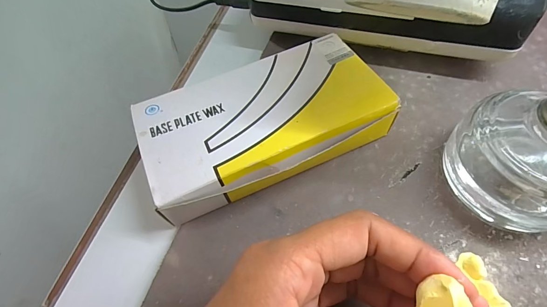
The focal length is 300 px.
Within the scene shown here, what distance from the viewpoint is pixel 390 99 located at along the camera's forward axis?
0.179 meters

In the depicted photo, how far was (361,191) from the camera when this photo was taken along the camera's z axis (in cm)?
18.7

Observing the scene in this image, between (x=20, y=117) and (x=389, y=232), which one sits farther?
(x=20, y=117)

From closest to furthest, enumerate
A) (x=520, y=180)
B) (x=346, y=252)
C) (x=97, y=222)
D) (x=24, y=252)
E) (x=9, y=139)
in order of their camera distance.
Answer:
(x=346, y=252)
(x=520, y=180)
(x=97, y=222)
(x=9, y=139)
(x=24, y=252)

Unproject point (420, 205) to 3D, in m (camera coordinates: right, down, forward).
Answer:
(0.087, 0.031, 0.180)

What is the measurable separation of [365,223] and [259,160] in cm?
6.9

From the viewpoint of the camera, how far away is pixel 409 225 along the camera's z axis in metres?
0.174

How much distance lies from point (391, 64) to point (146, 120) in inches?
7.37

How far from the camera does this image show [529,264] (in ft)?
0.525

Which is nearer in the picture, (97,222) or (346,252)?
(346,252)

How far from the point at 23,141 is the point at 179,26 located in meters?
0.315

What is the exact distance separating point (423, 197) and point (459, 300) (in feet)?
0.303

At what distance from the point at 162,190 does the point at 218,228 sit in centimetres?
4.1

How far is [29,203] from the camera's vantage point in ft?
1.167

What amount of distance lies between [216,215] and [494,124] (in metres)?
0.161

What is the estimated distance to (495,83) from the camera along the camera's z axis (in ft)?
0.743

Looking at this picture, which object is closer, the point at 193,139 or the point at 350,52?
the point at 193,139

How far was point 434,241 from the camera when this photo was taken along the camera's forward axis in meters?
0.169

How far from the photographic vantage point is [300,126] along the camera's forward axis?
175mm

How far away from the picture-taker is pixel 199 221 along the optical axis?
184 mm

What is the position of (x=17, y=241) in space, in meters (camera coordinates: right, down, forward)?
(-0.297, 0.102, 0.351)

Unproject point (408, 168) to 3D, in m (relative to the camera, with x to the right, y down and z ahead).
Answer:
(0.086, 0.009, 0.193)

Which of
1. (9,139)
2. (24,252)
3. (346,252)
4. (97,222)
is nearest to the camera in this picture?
(346,252)
